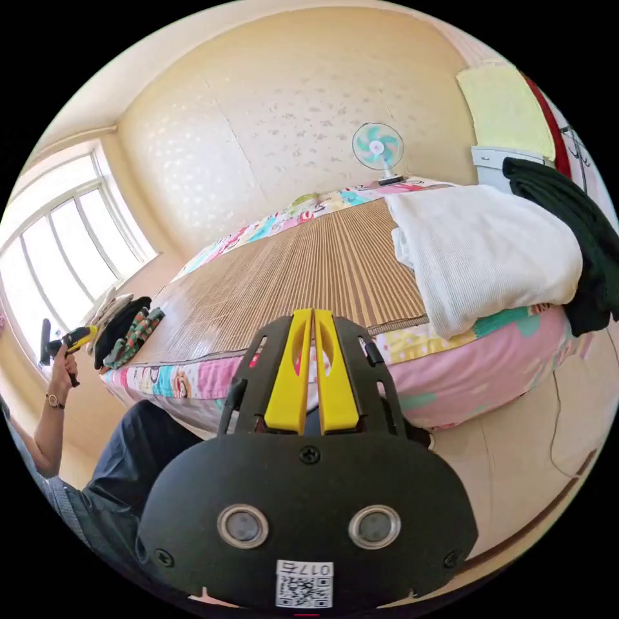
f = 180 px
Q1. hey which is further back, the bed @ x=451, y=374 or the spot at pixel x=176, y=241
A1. The spot at pixel x=176, y=241.

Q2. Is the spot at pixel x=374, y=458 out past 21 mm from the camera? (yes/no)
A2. Yes.

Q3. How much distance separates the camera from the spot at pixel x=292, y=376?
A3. 75 mm.

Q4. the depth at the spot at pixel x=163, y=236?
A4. 1627 mm.

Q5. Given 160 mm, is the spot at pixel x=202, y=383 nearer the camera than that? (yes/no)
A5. No.

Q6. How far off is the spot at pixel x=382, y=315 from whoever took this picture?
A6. 244 mm.

